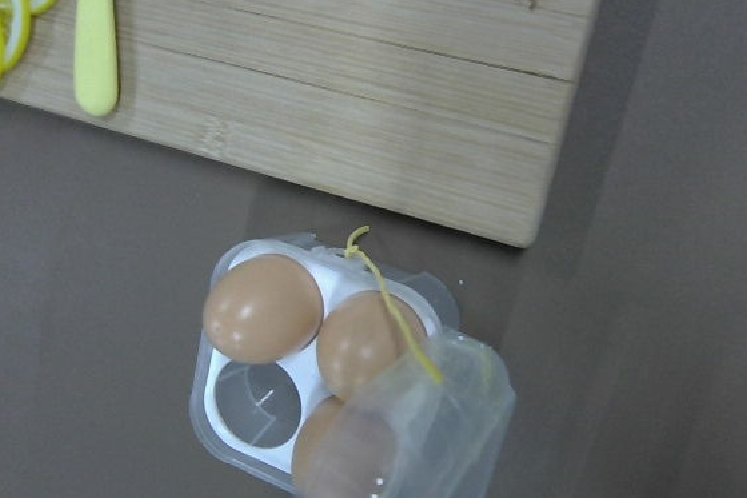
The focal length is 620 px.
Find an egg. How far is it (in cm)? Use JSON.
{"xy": [262, 317], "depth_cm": 23.6}
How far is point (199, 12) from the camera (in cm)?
26.6
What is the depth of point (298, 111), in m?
0.259
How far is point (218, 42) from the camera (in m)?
0.265
